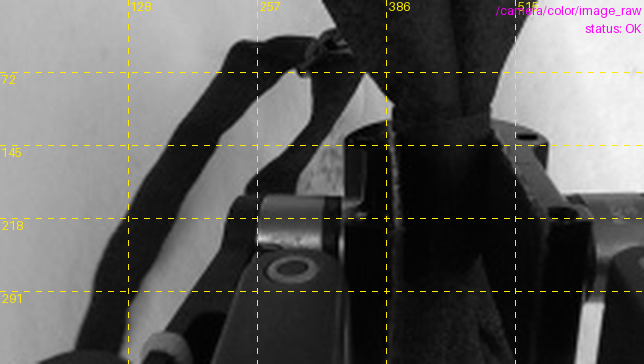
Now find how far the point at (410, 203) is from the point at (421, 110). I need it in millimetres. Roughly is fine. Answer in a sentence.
It comes to 16 mm.
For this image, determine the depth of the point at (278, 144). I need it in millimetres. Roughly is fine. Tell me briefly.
Roughly 161 mm.
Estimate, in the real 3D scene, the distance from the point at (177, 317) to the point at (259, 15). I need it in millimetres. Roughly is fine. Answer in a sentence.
The distance is about 109 mm.
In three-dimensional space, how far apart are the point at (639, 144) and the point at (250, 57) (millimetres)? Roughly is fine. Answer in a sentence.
They're about 115 mm apart.
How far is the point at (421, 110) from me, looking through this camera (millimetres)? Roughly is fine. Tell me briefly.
Around 94 mm.
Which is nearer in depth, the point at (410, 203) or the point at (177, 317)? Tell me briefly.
Going with the point at (177, 317).
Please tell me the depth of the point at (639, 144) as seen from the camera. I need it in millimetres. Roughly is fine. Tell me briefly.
171 mm or so.
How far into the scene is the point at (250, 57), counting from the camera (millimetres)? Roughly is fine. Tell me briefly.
About 163 mm from the camera.
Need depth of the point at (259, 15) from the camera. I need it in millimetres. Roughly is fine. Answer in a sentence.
The point at (259, 15) sits about 164 mm away.
